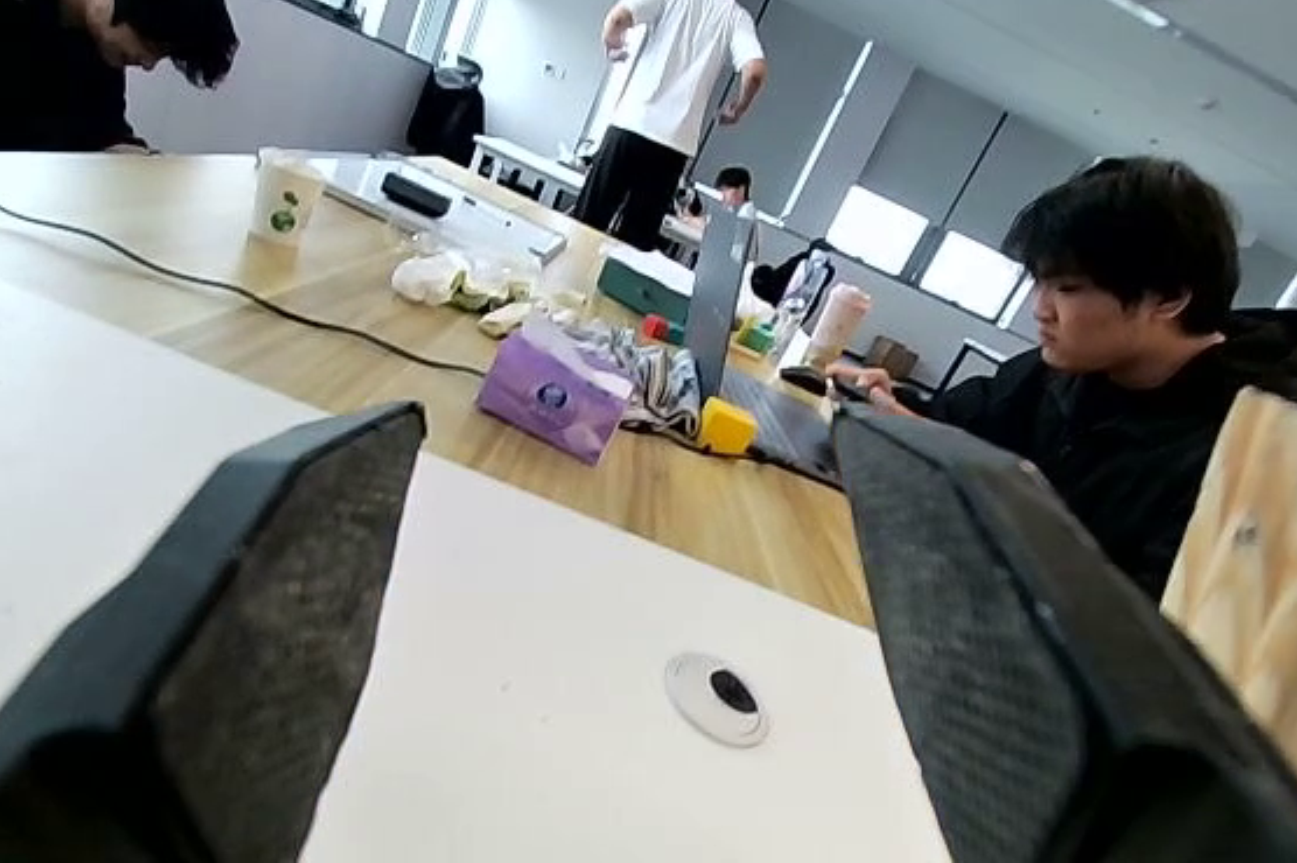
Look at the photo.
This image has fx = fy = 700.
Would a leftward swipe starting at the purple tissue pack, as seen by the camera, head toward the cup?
yes

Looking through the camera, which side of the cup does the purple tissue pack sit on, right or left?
right

